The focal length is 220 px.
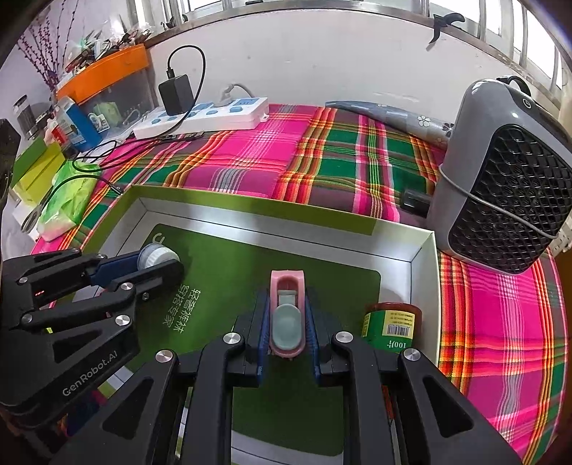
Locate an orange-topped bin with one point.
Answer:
[105,80]

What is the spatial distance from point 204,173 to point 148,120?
26.2 cm

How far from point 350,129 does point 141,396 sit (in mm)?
325

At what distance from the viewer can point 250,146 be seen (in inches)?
9.85

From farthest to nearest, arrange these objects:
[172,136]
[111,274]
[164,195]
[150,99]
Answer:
[150,99], [172,136], [164,195], [111,274]

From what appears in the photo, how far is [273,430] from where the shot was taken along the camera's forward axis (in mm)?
81

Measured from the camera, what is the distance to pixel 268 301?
105 mm

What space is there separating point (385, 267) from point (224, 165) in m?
0.185

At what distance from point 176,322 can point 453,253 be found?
19.4 cm

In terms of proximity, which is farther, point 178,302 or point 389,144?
point 389,144

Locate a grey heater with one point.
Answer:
(503,177)

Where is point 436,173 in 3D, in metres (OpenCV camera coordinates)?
(0.171, -0.069, 0.205)

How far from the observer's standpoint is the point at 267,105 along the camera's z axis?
0.303 metres

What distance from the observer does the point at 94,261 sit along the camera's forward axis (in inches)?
4.08

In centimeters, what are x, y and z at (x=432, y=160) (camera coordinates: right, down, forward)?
(18.1, -9.1, 22.2)

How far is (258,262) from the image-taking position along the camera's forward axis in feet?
0.477

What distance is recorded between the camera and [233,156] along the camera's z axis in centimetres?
23.6

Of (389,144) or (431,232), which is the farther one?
(389,144)

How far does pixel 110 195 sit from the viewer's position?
22.3 centimetres
